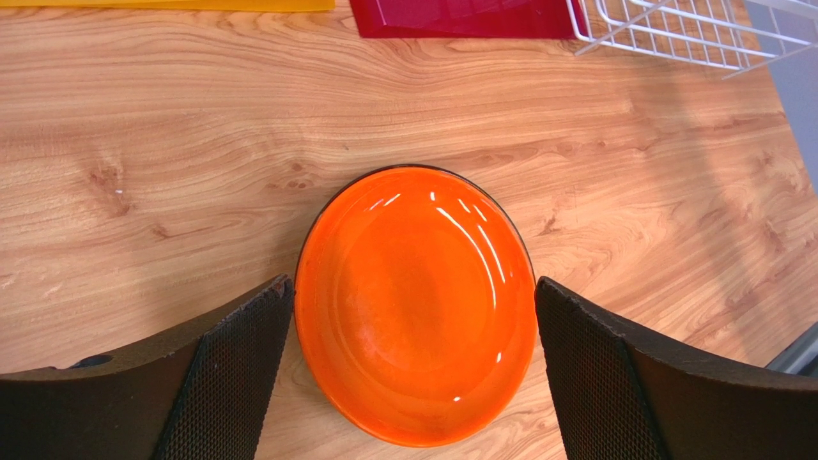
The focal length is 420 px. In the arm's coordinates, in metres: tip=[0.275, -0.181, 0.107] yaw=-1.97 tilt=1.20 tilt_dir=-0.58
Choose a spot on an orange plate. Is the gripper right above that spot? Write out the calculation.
Orange plate: pixel (416, 320)
Where the gripper would land: (346, 307)
Error right in the picture: about 0.044 m
Error up in the picture: about -0.004 m
Picture right, in the arm's axes = (cos(yaw), sin(yaw)) = (cos(-1.97), sin(-1.97)) = (-0.389, -0.921)
Picture up, in the arm's axes = (-sin(yaw), cos(yaw)) = (0.921, -0.389)
Move = error right * picture right + error up * picture up = 0.044 * (-0.389, -0.921) + (-0.004) * (0.921, -0.389) = (-0.021, -0.039) m
Goal = tip + move = (0.275, -0.181) + (-0.021, -0.039) = (0.254, -0.220) m
Length of the move = sqrt((-0.021)^2 + (-0.039)^2) = 0.044 m
Lined up (within 0.02 m)? 0.044 >= 0.02, so no
